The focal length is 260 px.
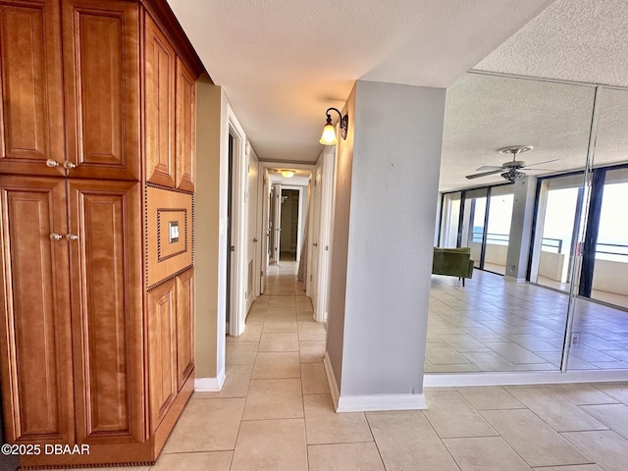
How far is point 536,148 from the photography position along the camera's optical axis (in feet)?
10.9

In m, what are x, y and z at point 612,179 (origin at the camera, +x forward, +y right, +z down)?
(2.88, 3.25, -0.61)

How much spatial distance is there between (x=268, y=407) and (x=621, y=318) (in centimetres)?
431

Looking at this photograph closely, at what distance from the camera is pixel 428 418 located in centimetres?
171

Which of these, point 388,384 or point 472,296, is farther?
point 472,296

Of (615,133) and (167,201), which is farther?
(615,133)

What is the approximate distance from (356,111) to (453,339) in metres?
2.38

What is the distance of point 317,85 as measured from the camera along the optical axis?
173 cm

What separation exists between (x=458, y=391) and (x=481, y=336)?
99 centimetres

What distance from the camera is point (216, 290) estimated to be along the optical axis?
188 centimetres

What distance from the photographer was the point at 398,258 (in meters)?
1.74

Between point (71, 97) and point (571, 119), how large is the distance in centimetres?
370

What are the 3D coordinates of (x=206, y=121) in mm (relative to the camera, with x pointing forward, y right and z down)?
(1795, -729, -776)

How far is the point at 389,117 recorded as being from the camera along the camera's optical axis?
65.0 inches

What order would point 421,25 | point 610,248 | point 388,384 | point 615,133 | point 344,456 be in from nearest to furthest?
point 421,25 → point 344,456 → point 388,384 → point 615,133 → point 610,248

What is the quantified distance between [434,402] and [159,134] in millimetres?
2400

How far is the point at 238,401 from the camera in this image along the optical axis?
5.91ft

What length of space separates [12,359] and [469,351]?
3.11 m

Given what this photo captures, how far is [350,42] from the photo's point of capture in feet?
4.17

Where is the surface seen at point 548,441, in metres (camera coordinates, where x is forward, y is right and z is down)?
(1.56, 1.38, 1.22)

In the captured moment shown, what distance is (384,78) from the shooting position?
158cm

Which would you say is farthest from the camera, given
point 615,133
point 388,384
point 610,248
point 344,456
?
point 610,248

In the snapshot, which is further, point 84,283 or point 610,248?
point 610,248
